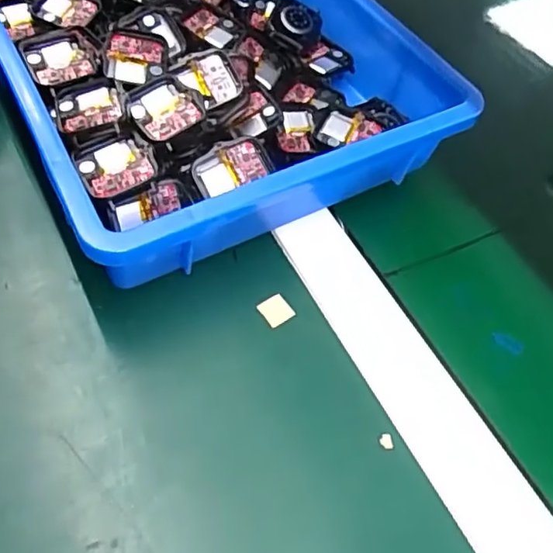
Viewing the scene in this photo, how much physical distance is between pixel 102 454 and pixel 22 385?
5.2 cm

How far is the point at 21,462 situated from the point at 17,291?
0.293 feet

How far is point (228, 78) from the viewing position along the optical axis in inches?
14.06

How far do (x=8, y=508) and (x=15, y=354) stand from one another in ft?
0.23

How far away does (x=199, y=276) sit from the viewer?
0.34 meters

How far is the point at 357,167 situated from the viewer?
1.048 feet

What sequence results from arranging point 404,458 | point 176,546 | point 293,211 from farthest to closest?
point 293,211 → point 404,458 → point 176,546

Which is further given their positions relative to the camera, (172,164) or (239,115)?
(239,115)

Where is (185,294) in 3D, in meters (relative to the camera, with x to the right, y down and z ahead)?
(-0.050, 0.009, 0.329)

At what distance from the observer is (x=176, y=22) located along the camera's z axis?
15.61 inches

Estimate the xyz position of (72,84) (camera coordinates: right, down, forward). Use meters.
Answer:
(-0.114, -0.107, 0.316)

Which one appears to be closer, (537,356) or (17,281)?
(17,281)

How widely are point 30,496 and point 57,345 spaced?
2.77 inches

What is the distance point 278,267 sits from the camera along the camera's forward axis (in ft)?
1.14

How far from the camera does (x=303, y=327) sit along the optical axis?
331 mm

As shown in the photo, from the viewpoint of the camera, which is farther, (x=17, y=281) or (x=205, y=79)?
(x=205, y=79)

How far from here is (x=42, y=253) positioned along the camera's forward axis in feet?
1.08

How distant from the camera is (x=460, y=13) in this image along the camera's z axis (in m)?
1.81

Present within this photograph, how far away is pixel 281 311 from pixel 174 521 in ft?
0.38

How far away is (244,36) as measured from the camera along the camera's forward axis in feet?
1.33

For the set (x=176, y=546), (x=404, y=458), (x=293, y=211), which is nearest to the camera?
(x=176, y=546)

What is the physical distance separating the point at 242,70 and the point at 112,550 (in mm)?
276

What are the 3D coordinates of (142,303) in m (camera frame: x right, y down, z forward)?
(-0.072, 0.014, 0.321)
